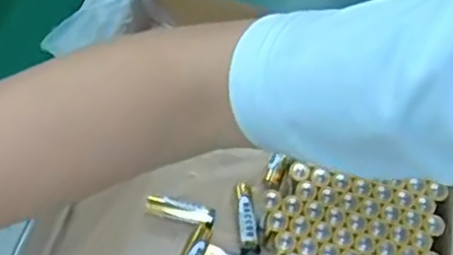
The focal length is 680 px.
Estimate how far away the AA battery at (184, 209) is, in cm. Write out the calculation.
Opposite edges: (145, 202), (214, 220)
Actual size ≈ 5.0 cm
Size in the image = sqrt((214 - 145)^2 + (220 - 202)^2) = 71 px
Depth = focal length * actual size / size in the image = 680 * 5.0 / 71 = 47.9 cm
